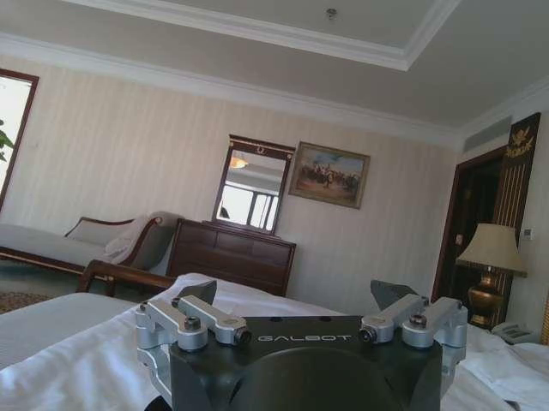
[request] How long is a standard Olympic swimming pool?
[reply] 50 metres
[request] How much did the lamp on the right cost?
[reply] I can't tell the lamp's price from a photo.
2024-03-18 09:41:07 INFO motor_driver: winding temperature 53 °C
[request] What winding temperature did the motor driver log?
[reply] It logged a winding temperature of 53 °C.
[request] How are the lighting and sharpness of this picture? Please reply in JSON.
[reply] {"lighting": "soft and fairly dim indoors, with bright daylight at the left edge", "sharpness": "slightly soft"}
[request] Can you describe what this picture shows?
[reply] It's a tilted view of a traditionally furnished room, with a dark gripper in front of white bedding, and a chaise, a wooden dresser, a mirror, a painting and a lamp beyond.
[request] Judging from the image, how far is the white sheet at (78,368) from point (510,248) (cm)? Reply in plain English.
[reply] The estimated distance from point (510,248) to the white sheet at (78,368) is 258 cm.
